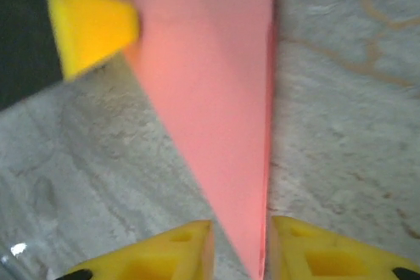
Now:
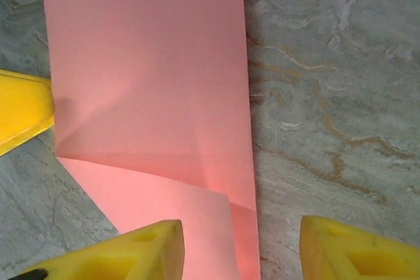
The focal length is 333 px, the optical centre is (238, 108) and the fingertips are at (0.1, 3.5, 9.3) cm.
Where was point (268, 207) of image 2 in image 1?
[285, 106]
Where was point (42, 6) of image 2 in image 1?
out of view
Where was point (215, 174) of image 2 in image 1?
[235, 74]
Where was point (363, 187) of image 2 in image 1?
[399, 80]
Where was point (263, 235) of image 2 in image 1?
[277, 140]
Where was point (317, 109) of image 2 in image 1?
out of view
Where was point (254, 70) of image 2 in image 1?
out of view
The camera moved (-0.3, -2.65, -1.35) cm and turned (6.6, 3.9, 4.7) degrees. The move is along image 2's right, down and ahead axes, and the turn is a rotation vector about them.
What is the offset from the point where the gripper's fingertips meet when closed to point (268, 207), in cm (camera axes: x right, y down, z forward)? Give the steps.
Match in image 1: (285, 106)
Lens distortion: small
Corrected for the turn = (285, 106) rotated by (-6.6, -3.9, -4.7) degrees = (264, 141)
Shift in y = 141 - 207 = -66 px
Pixels from centre = 141 - 108 = 33 px
Depth = (focal length * move down - pixels from centre * move ahead) / shift = (333 * (-2.65) - 33 * (-1.35)) / (-66) = (-882.45 - (-44.55)) / (-66) = -837.9 / (-66) = 12.7 cm
Right of the camera = (x - centre x) * depth / focal length = (268 - 238) * 12.7 / 333 = 1.1 cm
Down from the camera = (y - centre y) * depth / focal length = (207 - 108) * 12.7 / 333 = 3.8 cm
From the fingertips = (right, down, depth) - fingertips = (1.1, 3.8, 12.7) - (0.1, 3.5, 9.3) = (1.0, 0.3, 3.4) cm
Is that point where the fingertips would close? no
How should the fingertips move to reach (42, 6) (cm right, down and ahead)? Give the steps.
Match in image 1: out of view, so can't triangulate
Depth ≈ 19.3 cm
Right of the camera ≈ -11.6 cm
Down from the camera ≈ -6.0 cm
From the fingertips = (right, down, depth) - fingertips = (-11.6, -6.0, 19.3) - (0.1, 3.5, 9.3) = (-11.7, -9.5, 10.0) cm
Is that point where the fingertips would close? no
